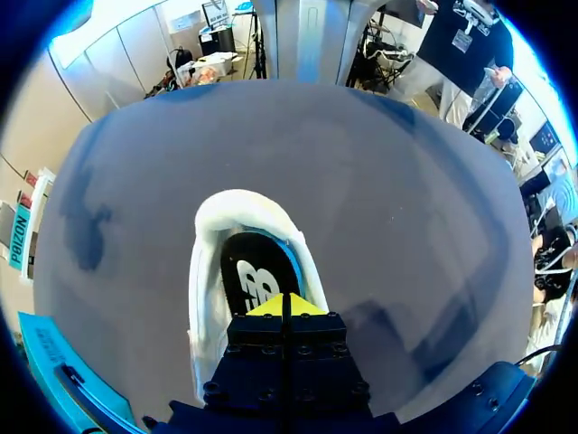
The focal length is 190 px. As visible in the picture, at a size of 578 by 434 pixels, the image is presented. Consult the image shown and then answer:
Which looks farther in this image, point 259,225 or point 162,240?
point 162,240

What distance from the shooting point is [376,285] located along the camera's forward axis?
0.19m

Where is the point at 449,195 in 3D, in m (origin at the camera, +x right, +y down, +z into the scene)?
(0.267, -0.042, 0.230)

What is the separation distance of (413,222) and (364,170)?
9.7 cm

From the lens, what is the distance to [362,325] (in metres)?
0.17

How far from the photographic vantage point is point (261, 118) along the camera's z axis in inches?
10.75

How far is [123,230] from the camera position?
20.7cm

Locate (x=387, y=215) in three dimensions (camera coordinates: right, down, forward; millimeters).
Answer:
(125, -7, 216)

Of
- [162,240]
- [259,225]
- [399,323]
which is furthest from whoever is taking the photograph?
[162,240]

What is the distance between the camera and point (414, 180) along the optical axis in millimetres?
236

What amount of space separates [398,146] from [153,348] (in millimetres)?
462

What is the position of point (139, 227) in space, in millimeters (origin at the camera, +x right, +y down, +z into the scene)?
(-207, 8, 209)

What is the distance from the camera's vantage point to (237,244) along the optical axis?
11.3 cm

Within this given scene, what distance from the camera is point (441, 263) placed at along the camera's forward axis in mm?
193

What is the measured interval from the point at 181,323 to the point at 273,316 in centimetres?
15.9

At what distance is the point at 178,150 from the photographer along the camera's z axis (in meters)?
0.25

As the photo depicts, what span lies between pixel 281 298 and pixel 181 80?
2451 millimetres

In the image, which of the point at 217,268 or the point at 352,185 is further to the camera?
the point at 352,185

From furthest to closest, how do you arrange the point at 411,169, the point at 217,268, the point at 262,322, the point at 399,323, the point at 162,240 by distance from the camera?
the point at 411,169 → the point at 162,240 → the point at 399,323 → the point at 217,268 → the point at 262,322

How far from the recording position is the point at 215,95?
1.002ft

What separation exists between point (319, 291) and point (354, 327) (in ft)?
0.36

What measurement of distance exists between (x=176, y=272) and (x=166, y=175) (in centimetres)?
14.4

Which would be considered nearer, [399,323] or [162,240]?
[399,323]
